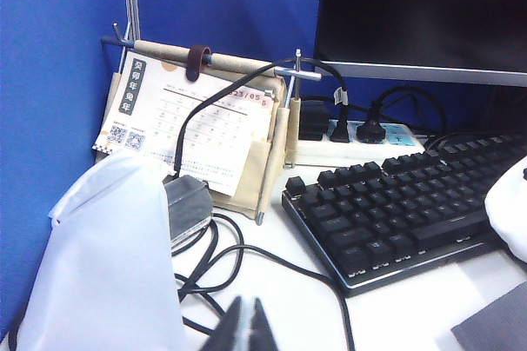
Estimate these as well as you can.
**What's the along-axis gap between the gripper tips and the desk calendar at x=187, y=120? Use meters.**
0.285 m more.

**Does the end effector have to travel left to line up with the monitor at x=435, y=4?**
No.

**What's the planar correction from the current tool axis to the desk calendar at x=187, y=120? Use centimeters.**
Move 9.0 cm to the left and 8.9 cm down.

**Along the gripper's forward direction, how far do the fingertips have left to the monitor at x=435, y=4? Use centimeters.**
36.5 cm from the fingertips.

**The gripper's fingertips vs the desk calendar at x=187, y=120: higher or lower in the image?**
In the image, the gripper's fingertips appear lower than the desk calendar at x=187, y=120.

